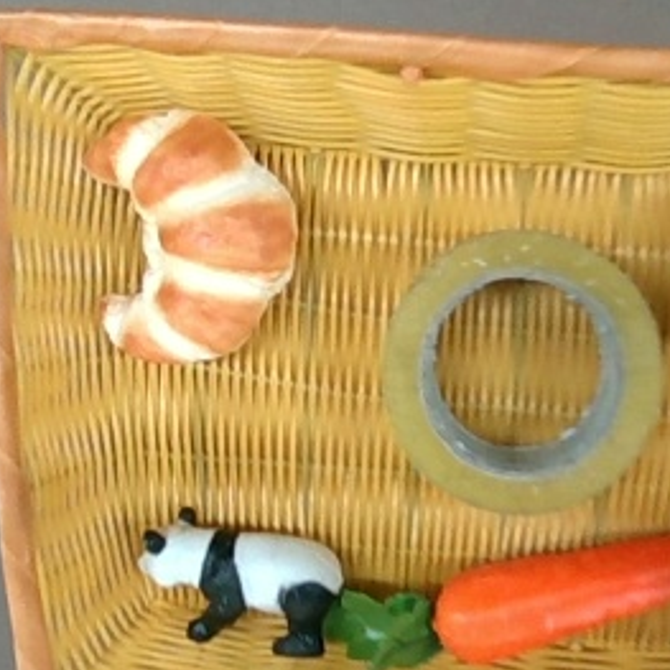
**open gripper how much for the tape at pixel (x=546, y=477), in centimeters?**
About 10.8 cm

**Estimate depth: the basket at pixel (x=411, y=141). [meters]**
About 0.402 m

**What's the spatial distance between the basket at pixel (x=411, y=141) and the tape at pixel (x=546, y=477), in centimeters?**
About 14.8 cm

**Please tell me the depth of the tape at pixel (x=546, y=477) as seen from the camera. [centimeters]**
About 39.5 cm

